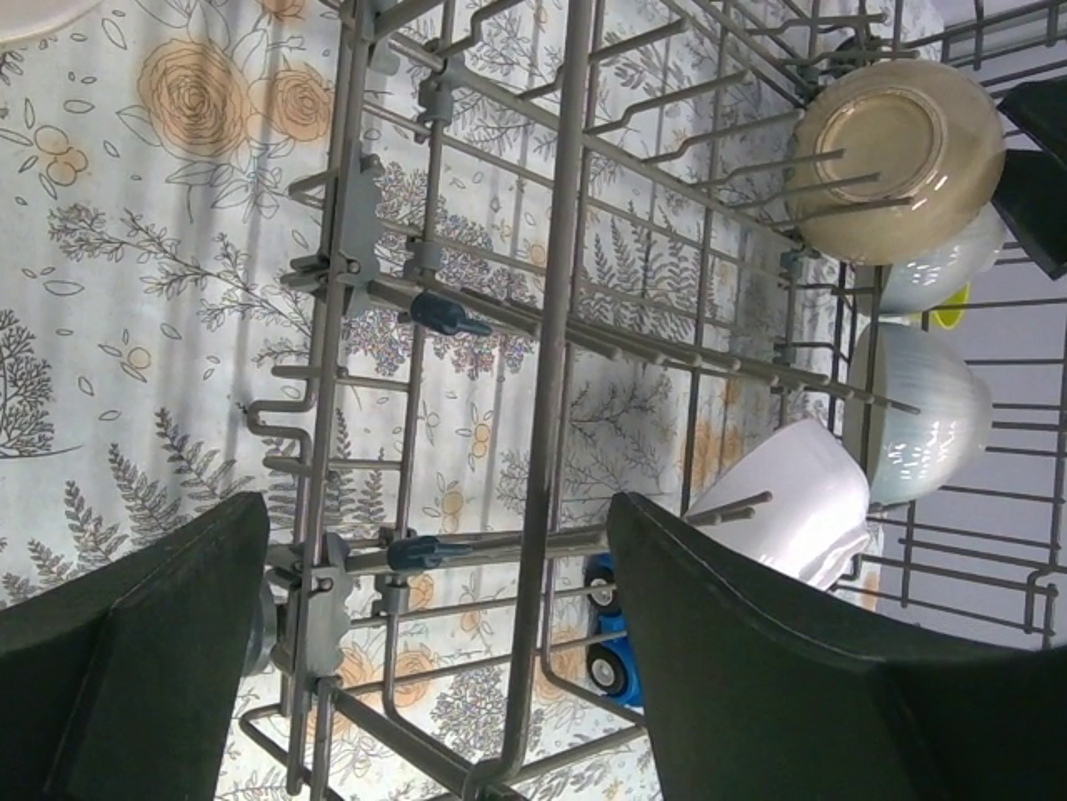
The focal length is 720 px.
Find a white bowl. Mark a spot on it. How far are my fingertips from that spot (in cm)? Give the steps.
Where the fingertips would meet: at (441, 499), depth ≈ 14.9 cm
White bowl: at (799, 529), depth ≈ 31.3 cm
Ahead = object depth - fingertip depth = 31.3 - 14.9 = 16.4 cm
Right of the fingertips ≈ 15.5 cm
Down from the fingertips ≈ 3.5 cm
Total distance = √(ahead² + right² + down²) = √(16.4² + 15.5² + 3.5²) = 22.8 cm
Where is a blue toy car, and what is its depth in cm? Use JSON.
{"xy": [612, 671], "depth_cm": 40.7}
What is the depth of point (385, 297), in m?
0.201
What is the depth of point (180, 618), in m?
0.099
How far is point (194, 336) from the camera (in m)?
0.254
